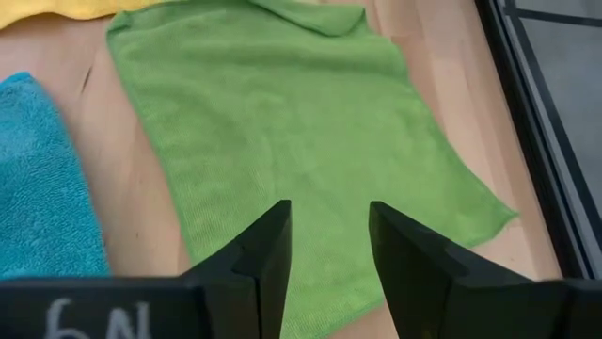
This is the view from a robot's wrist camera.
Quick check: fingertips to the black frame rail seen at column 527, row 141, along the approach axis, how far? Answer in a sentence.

The remaining forward travel before the fingers are even with the black frame rail seen at column 527, row 141 is 0.256 m.

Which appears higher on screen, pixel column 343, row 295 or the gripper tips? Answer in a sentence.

The gripper tips are higher in the shot.

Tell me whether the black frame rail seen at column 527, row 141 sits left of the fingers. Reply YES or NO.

NO

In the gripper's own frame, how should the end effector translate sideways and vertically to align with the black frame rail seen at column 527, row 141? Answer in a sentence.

The alignment correction needed for the black frame rail seen at column 527, row 141 in the gripper's own frame is 0.260 m to the right and 0.039 m down.

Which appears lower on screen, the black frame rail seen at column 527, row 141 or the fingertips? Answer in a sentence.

The fingertips are lower in the image.

